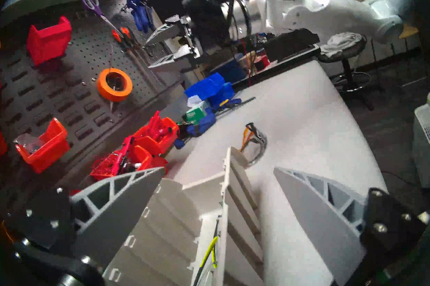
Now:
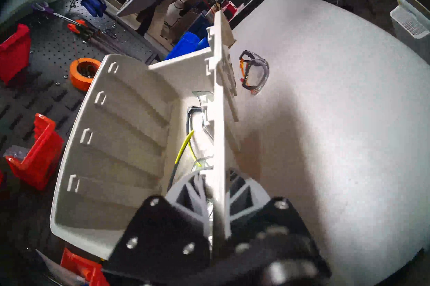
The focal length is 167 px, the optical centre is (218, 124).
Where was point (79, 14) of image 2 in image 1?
[127, 20]
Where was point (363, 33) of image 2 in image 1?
[356, 161]
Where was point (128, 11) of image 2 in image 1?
[159, 68]
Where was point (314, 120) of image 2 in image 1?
[273, 228]
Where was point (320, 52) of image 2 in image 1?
[311, 160]
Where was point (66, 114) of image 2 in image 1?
[81, 114]
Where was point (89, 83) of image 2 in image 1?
[111, 95]
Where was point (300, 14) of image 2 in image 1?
[316, 105]
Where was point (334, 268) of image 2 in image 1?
out of view
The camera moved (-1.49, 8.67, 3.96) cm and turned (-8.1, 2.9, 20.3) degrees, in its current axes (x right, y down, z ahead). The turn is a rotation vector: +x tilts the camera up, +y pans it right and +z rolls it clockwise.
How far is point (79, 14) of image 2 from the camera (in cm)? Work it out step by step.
Match in image 1: (127, 20)
Lens distortion: too large to triangulate
Depth ≈ 56.8 cm
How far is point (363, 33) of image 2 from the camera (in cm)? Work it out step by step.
Match in image 1: (356, 161)
Lens distortion: too large to triangulate
Depth ≈ 21.1 cm
